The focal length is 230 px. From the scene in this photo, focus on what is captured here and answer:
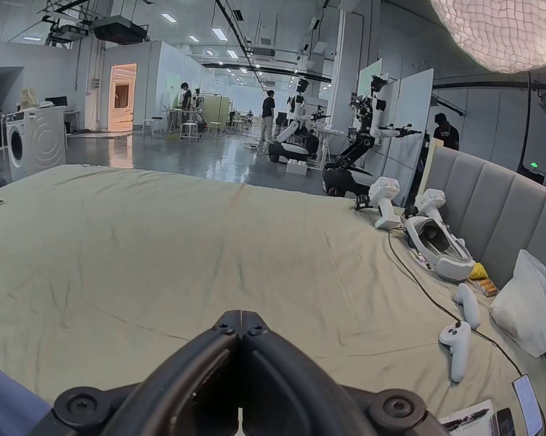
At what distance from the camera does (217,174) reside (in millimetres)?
2935

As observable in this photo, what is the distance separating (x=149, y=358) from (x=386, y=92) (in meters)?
4.192

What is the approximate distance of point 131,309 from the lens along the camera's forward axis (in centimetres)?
29.3

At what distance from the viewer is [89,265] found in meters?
0.342

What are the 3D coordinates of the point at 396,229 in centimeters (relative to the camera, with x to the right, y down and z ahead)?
(47.1, 4.5, 79.8)

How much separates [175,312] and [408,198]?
282.6 cm

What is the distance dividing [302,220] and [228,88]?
695.2cm

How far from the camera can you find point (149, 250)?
1.430 ft

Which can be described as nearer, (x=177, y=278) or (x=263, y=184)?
(x=177, y=278)

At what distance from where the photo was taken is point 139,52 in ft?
16.097

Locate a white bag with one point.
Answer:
(532, 305)

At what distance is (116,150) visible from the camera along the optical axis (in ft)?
11.622

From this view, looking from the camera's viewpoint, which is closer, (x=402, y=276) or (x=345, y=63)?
(x=402, y=276)

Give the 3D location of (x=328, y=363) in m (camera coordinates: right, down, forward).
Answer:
(0.085, 0.209, 0.286)

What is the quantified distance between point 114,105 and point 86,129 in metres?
1.281

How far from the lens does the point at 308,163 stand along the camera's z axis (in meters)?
4.018

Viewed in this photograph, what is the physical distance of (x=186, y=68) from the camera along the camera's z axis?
5.882 m

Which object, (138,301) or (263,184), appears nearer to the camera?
(138,301)
